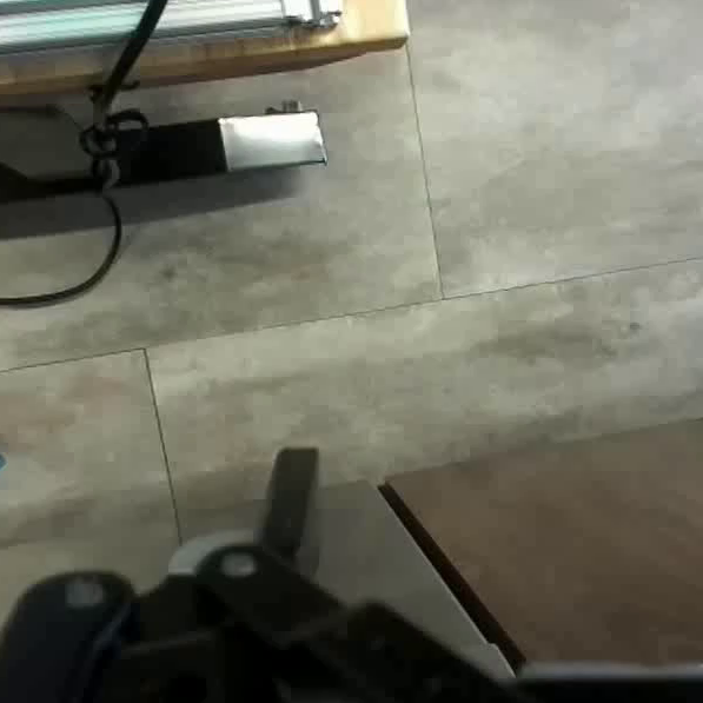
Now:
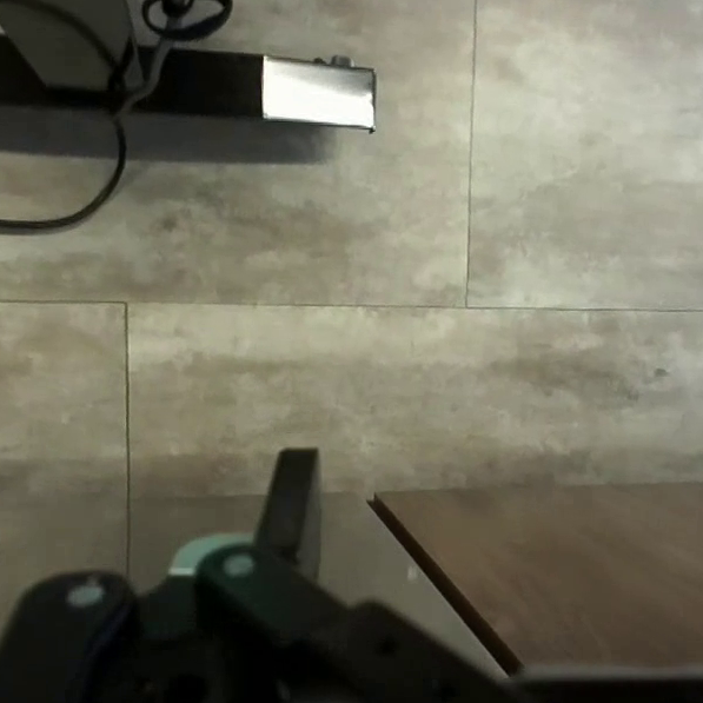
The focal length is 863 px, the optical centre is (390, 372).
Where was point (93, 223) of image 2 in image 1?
[105, 284]
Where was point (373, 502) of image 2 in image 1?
[383, 486]
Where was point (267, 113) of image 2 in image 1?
[230, 166]
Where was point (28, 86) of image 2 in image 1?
[25, 185]
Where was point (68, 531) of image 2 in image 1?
[124, 550]
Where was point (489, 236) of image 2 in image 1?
[453, 231]
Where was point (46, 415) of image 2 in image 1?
[94, 455]
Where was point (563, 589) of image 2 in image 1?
[529, 534]
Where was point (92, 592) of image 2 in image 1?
on the gripper
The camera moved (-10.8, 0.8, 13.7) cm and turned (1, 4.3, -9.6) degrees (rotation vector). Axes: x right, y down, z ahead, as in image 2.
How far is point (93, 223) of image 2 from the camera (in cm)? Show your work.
Match in image 1: (105, 284)
Lens distortion: small
With the camera's turn undone = (105, 284) rotated by (-1, -4.3, 9.6) degrees = (50, 244)
Shift in x = 50 - 93 = -43 px
Pixels from centre = 50 - 390 = -340 px
Depth = (focal length * move right - pixels from centre * move ahead) / shift = (863 * (-10.8) - (-340) * 13.7) / (-43) = (-9320.4 - (-4658)) / (-43) = -4662.4 / (-43) = 108.4 cm
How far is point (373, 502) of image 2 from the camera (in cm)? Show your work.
Match in image 1: (383, 486)
Lens distortion: small
With the camera's turn undone = (383, 486) rotated by (-1, -4.3, 9.6) degrees = (298, 494)
Shift in x = 298 - 373 = -75 px
Pixels from centre = 298 - 390 = -92 px
Depth = (focal length * move right - pixels from centre * move ahead) / shift = (863 * (-10.8) - (-92) * 13.7) / (-75) = (-9320.4 - (-1260.4)) / (-75) = -8060 / (-75) = 107.5 cm
